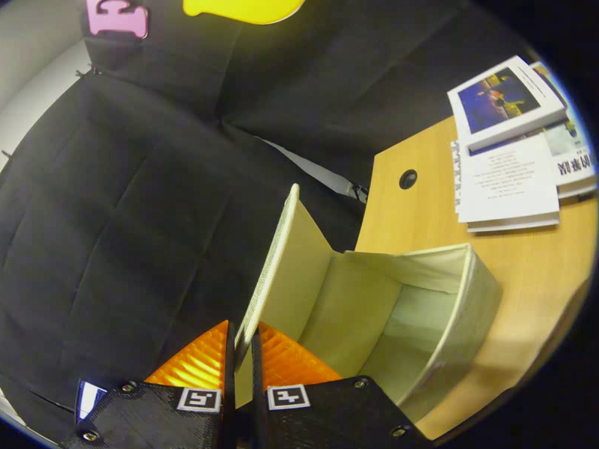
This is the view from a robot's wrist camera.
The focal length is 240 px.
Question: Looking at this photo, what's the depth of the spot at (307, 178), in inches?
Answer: 39.3

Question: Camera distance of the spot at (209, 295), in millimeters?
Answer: 787

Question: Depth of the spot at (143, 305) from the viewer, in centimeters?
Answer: 67.8

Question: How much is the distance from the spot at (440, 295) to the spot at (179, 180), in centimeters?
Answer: 86.9

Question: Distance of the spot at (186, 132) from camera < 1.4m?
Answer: Yes.

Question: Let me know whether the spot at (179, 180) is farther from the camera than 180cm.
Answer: No.

